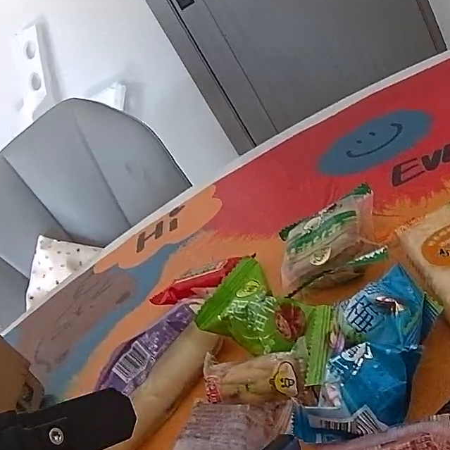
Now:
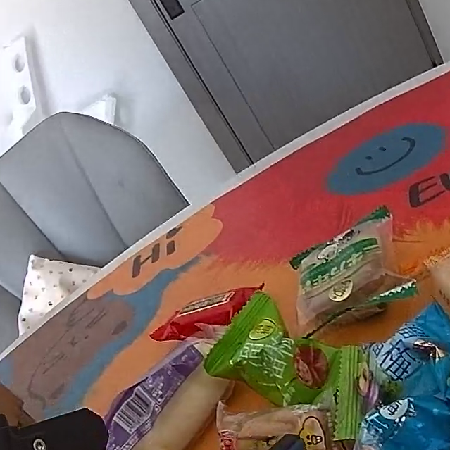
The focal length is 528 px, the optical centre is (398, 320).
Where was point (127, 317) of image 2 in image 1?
[130, 288]
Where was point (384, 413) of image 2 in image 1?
[345, 355]
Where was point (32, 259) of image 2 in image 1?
[40, 239]
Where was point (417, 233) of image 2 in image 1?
[396, 208]
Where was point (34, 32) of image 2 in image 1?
[46, 21]
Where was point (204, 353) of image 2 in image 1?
[196, 310]
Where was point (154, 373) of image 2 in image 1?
[150, 329]
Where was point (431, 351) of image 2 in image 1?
[391, 305]
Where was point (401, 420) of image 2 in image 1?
[359, 362]
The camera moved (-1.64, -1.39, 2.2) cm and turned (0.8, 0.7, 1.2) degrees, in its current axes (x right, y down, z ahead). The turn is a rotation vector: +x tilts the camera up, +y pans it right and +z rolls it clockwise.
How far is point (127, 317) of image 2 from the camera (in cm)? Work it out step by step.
In image 1: (130, 288)
Lens distortion: too large to triangulate
Depth ≈ 35.3 cm
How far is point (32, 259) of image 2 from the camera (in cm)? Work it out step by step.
In image 1: (40, 239)
Lens distortion: too large to triangulate
Depth ≈ 70.2 cm
